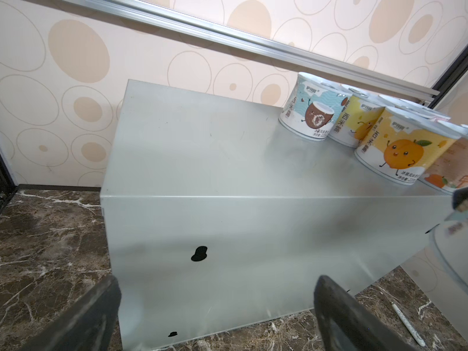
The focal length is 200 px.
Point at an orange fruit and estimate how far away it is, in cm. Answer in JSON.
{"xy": [403, 152], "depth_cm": 22.3}
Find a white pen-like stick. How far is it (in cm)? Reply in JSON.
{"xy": [418, 339], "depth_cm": 46.1}
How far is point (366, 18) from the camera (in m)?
0.464
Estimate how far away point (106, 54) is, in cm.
40.5
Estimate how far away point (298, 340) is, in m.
0.405
